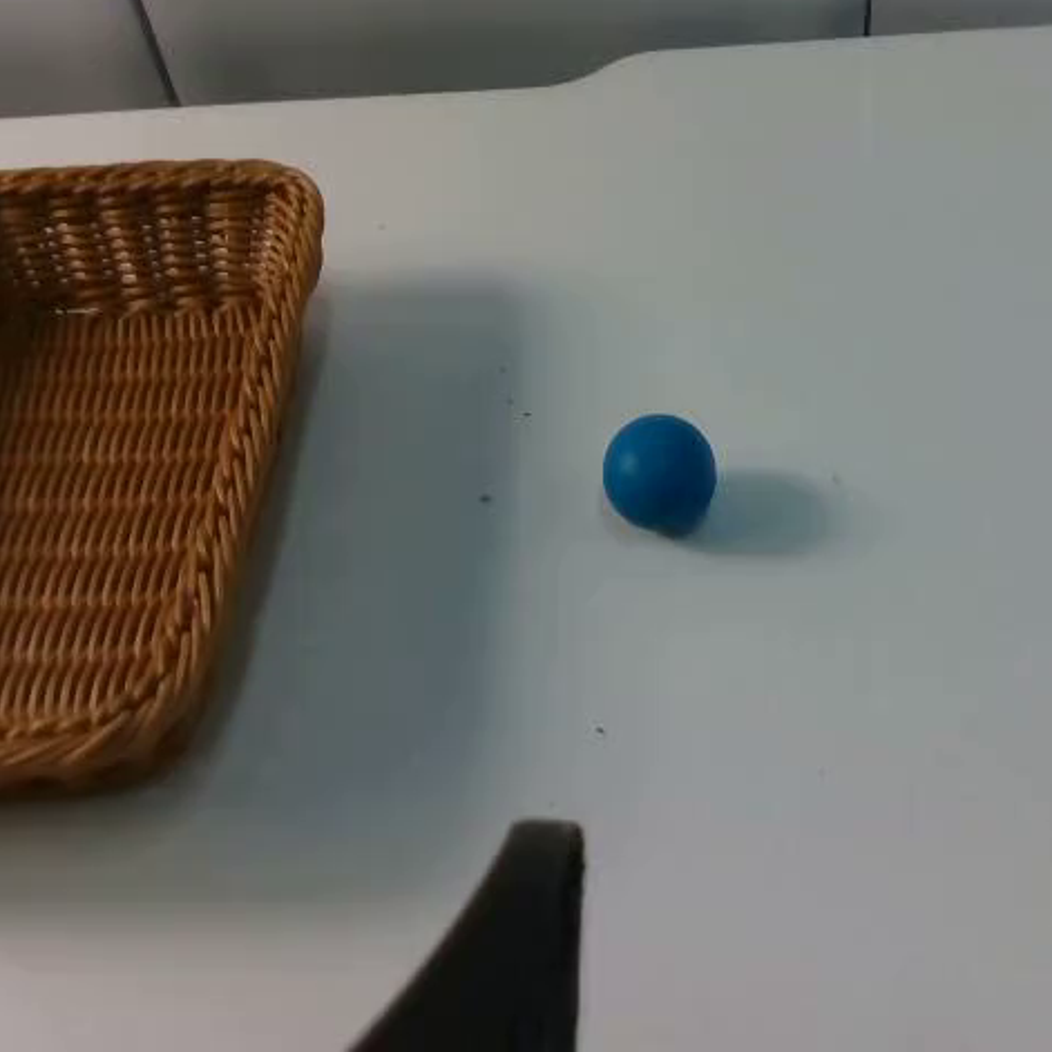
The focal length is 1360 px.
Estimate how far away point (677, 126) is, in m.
0.664
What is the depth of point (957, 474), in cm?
49.9
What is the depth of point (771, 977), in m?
0.381
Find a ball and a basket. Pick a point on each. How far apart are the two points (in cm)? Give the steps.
Ball: at (660, 474), depth ≈ 46.5 cm
Basket: at (81, 458), depth ≈ 52.8 cm
Gap in the image plane ≈ 22.2 cm
Depth gap = 52.8 - 46.5 = 6.3 cm
Straight-line distance = √(gap in the image plane² + depth gap²) = √(22.2² + 6.3²) = 23.1 cm
